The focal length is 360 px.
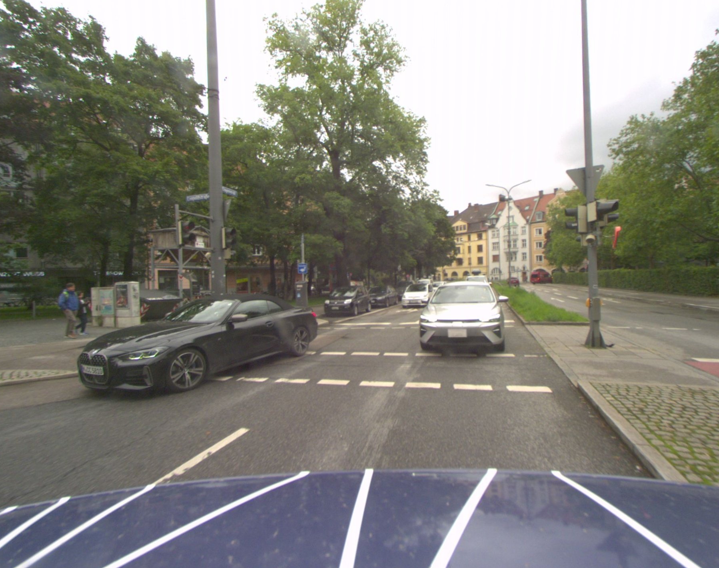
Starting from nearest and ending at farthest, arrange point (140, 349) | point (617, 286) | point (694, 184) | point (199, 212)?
1. point (140, 349)
2. point (199, 212)
3. point (694, 184)
4. point (617, 286)

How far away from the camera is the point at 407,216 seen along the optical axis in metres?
29.0

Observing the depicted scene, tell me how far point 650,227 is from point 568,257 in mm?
37004

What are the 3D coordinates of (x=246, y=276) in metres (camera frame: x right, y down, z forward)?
(-14.82, -1.05, 48.78)

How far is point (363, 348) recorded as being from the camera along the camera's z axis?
9401mm

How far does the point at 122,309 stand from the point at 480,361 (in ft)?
40.0

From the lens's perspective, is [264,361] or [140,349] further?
[264,361]

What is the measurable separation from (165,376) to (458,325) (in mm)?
5365

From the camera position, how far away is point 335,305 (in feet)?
58.3

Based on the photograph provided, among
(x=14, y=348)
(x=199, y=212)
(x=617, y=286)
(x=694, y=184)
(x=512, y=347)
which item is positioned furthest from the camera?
(x=617, y=286)

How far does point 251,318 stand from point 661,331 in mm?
11673

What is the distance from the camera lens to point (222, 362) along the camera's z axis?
20.0 ft

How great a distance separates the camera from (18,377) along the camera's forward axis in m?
7.39

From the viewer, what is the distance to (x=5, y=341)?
38.1ft

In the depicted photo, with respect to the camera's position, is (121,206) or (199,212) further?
(121,206)

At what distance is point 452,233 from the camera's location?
67845 mm

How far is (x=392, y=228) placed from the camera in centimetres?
3051

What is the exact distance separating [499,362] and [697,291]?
79.8 feet

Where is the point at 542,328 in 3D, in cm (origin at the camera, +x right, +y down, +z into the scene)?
(571, 139, 1116)

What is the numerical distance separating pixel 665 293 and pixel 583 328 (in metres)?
22.4

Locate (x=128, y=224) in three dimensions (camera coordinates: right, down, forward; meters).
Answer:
(-11.43, -2.96, 18.49)

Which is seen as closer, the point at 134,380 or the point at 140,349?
the point at 134,380

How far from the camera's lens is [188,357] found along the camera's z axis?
5.86m
